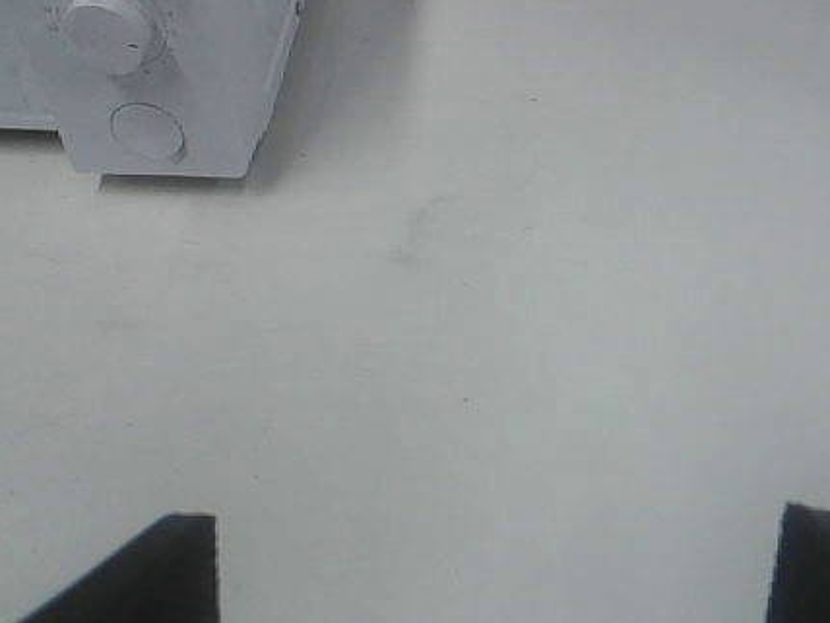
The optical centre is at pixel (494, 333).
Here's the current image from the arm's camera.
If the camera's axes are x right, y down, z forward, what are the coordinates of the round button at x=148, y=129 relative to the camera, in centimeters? (-17.5, -10.1, 49.3)
